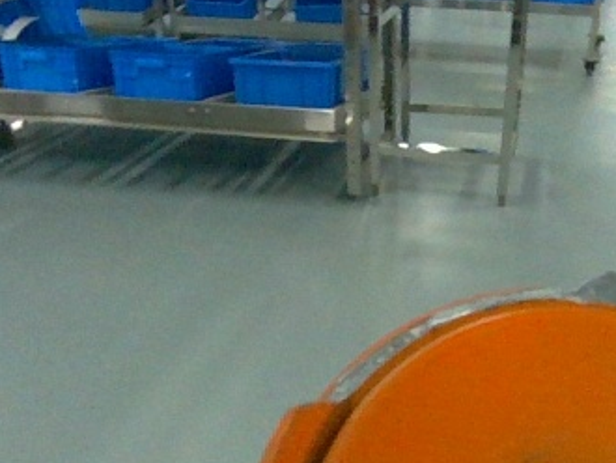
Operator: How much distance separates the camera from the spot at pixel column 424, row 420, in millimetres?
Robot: Roughly 78 mm from the viewpoint.
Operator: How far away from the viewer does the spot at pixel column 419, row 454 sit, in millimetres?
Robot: Around 78 mm.
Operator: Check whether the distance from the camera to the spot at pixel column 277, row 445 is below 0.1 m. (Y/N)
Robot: Y
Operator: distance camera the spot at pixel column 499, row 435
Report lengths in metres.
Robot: About 0.076 m.
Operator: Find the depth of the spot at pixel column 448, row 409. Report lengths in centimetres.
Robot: The spot at pixel column 448, row 409 sits about 7.8 cm away.
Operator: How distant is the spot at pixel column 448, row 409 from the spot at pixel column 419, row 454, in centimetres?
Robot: About 0.6 cm.
